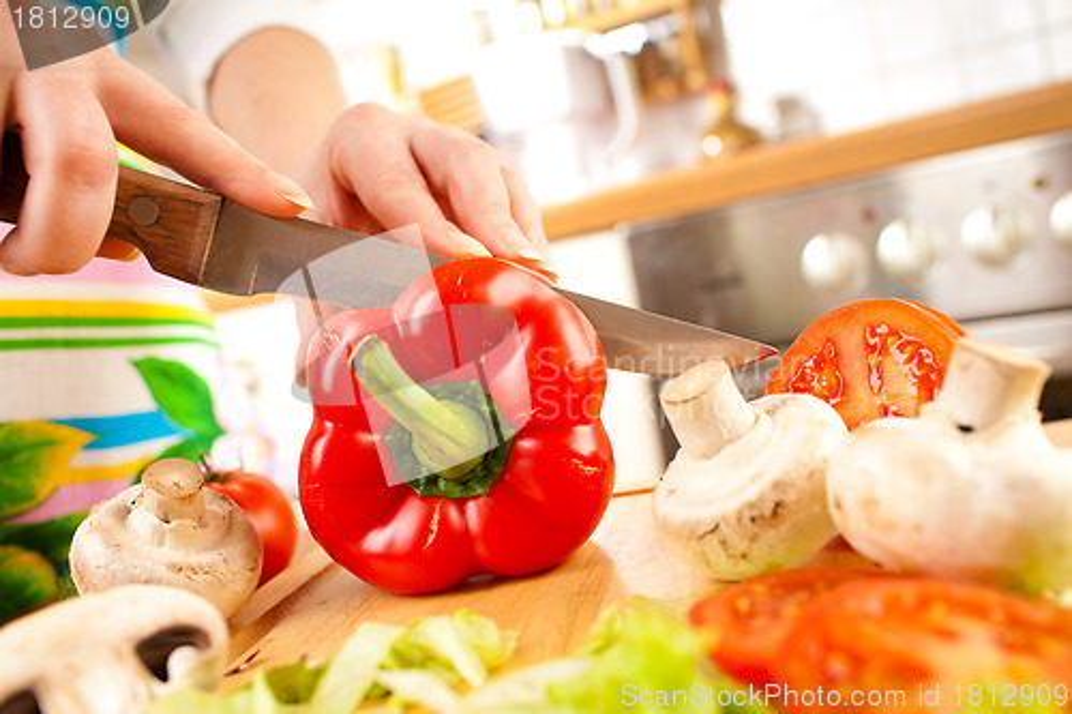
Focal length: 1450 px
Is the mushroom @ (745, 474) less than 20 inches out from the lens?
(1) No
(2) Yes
(2)
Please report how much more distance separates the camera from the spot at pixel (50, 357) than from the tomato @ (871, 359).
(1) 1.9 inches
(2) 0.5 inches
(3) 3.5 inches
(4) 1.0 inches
(3)
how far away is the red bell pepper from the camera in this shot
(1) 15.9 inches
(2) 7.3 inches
(1)
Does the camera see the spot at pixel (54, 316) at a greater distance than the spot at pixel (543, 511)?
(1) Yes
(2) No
(1)
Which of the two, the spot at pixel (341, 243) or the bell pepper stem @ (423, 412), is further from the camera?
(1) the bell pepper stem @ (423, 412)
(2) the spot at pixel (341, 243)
(2)
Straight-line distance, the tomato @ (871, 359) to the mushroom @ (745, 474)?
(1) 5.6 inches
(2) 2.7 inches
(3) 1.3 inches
(2)
